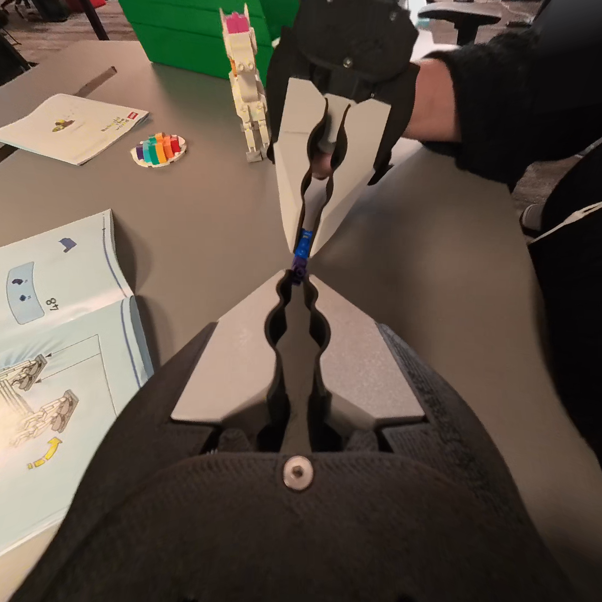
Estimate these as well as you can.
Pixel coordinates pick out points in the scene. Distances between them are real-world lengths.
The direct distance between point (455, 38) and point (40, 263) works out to 352.1 cm.
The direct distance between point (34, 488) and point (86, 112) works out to 46.1 cm.
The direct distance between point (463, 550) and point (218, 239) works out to 23.9 cm.
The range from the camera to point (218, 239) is 23.4 cm.
